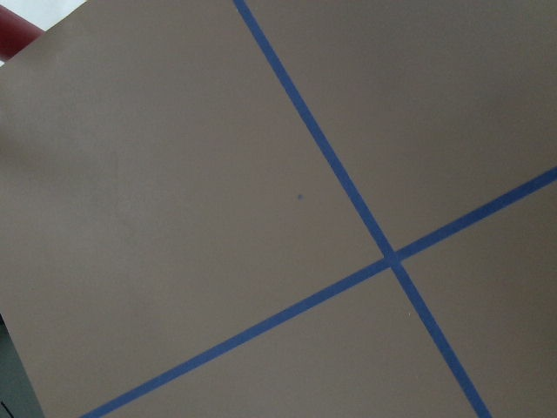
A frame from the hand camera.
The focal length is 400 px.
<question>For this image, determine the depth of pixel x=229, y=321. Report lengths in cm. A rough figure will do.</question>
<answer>roughly 39 cm</answer>
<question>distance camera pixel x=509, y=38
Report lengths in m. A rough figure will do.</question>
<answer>roughly 0.35 m</answer>
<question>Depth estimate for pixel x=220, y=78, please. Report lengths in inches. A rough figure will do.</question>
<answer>roughly 16 in</answer>
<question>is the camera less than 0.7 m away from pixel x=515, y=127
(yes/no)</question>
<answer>yes</answer>
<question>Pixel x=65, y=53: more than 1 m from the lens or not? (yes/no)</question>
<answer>no</answer>
